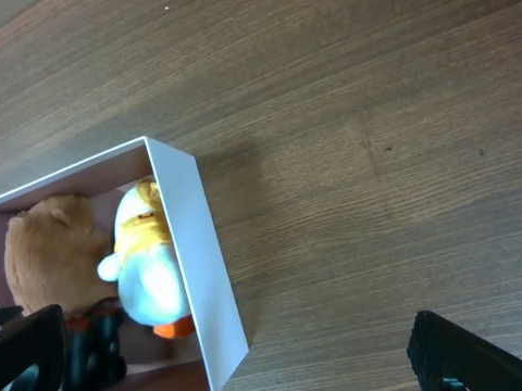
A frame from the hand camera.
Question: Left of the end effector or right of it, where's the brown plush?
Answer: Left

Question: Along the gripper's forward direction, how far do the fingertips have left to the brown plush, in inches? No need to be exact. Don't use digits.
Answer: Seven inches

